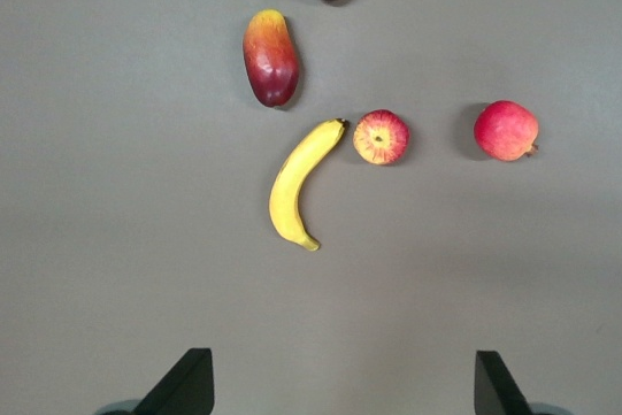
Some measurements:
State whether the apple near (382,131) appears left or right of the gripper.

right

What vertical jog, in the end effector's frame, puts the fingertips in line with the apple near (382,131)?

up 11.9 centimetres

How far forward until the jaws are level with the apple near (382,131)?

around 41.1 centimetres

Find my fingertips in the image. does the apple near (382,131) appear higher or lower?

higher

